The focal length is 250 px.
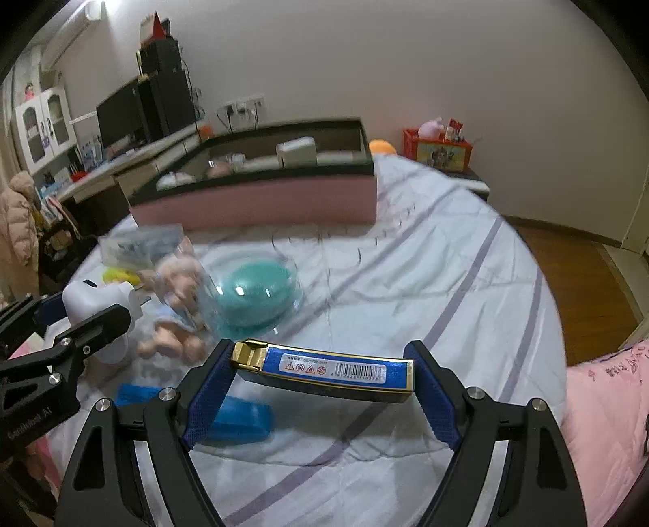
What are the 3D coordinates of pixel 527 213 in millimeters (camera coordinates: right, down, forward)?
(1490, -466, 1286)

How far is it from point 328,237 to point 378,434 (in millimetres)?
158

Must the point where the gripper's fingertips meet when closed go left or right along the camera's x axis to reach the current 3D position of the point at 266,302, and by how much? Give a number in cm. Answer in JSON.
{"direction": "left", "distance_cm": 3.1}

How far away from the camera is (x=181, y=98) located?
921 millimetres

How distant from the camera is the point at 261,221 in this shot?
0.771 ft

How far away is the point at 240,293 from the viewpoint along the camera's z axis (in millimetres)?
143

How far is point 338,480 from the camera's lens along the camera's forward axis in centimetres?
8.6

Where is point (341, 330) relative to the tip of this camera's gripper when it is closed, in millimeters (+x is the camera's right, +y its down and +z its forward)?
(12, -5, 17)

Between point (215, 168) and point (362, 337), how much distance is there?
0.849 ft

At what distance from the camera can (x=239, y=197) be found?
0.712ft

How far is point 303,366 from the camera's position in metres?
0.099

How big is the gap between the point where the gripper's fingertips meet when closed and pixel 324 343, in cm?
1.3

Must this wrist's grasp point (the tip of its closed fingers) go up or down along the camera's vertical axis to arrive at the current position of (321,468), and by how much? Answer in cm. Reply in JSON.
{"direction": "down", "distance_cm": 5.2}

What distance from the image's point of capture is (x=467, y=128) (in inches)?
40.31

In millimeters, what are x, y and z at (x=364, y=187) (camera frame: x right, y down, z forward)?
(38, -77, 199)

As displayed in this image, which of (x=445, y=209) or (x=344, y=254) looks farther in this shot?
(x=445, y=209)

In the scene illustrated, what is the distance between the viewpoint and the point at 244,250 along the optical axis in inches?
8.33

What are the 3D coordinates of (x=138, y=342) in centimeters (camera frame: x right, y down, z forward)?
(-13.6, 4.8, 14.8)

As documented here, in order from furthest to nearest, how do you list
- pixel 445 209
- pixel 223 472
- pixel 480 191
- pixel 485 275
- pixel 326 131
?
pixel 480 191
pixel 326 131
pixel 445 209
pixel 485 275
pixel 223 472

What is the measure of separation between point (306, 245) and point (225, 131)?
1.400m

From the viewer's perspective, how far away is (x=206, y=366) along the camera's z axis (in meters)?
0.086

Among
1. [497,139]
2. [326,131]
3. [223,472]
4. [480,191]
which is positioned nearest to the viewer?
[223,472]

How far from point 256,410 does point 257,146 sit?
0.414m

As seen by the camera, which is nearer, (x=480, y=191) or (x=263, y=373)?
(x=263, y=373)

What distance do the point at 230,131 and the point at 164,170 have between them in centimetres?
118.5

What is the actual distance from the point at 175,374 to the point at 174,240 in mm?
128

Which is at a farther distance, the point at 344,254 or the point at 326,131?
the point at 326,131
